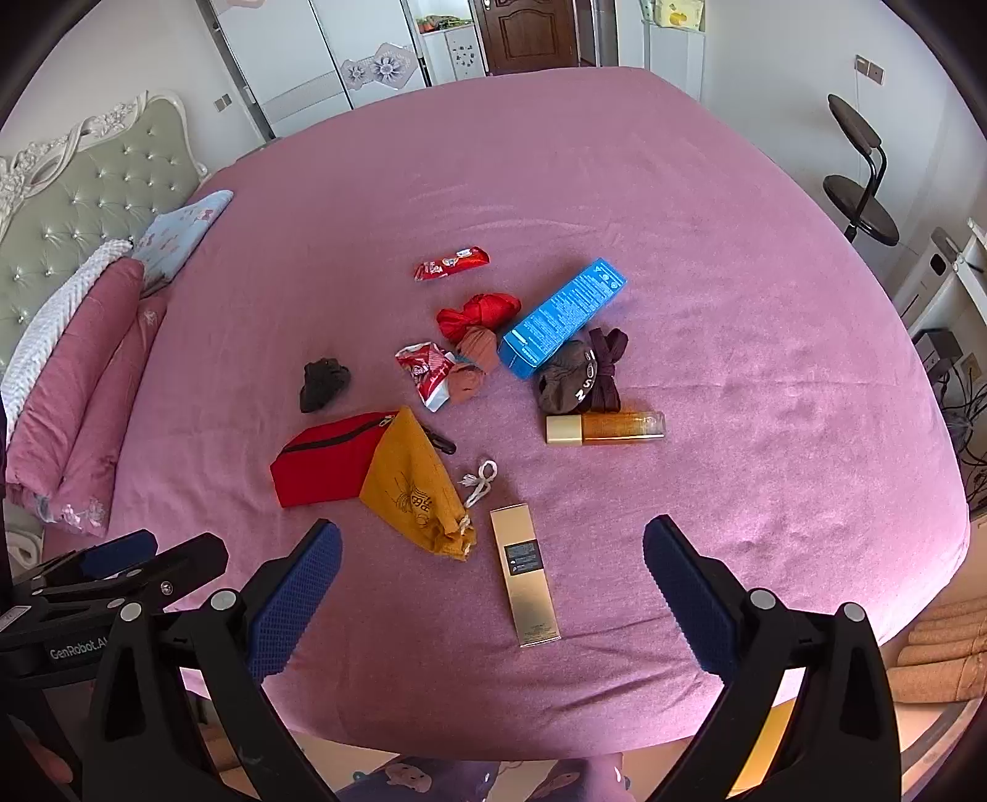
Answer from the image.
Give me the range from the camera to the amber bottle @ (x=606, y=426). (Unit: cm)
The amber bottle @ (x=606, y=426) sits about 35.9 cm away.
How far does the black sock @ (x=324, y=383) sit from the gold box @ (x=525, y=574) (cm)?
About 32.5 cm apart.
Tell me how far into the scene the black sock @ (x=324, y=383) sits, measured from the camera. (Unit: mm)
The camera is 440 mm from the black sock @ (x=324, y=383).
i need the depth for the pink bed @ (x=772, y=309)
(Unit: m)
It's about 0.401 m away.
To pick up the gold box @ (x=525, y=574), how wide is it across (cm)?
Close to 3.6 cm.
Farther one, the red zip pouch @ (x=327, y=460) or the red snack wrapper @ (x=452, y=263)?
I think the red snack wrapper.
